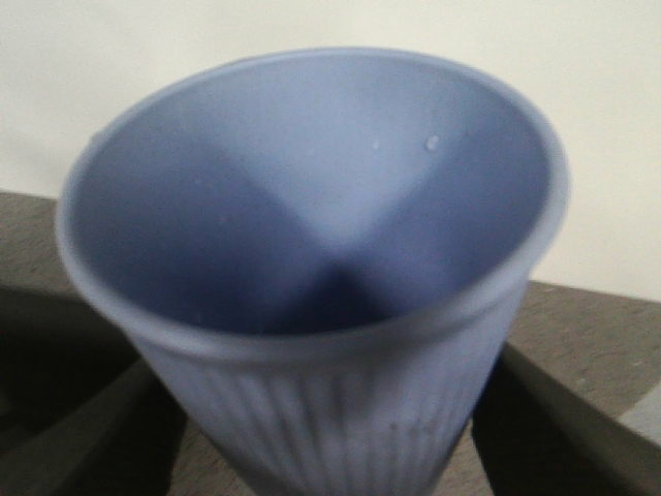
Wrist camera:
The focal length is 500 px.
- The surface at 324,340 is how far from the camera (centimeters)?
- I'd estimate 5.9 cm.
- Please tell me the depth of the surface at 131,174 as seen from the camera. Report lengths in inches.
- It's 3.9 in away.
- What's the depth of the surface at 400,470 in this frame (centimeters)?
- Looks like 9.0 cm.
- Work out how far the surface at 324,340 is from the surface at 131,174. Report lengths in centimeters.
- Around 6.0 cm, point to point.
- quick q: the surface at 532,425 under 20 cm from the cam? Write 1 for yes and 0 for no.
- 1
